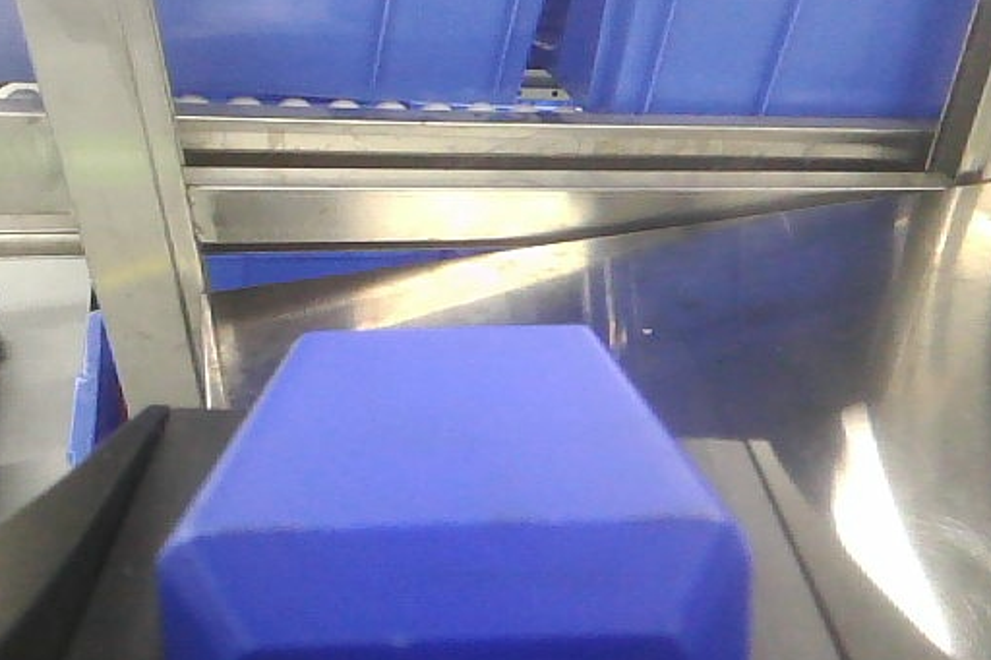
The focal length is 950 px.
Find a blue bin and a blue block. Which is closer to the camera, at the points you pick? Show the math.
Blue bin: at (711, 8), depth ~ 66.4 cm
Blue block: at (451, 550), depth ~ 6.8 cm
Compare the depths: 6.8 < 66.4
Closer: blue block
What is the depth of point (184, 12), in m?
0.606
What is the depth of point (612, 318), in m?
0.575
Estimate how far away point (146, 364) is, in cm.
59.9
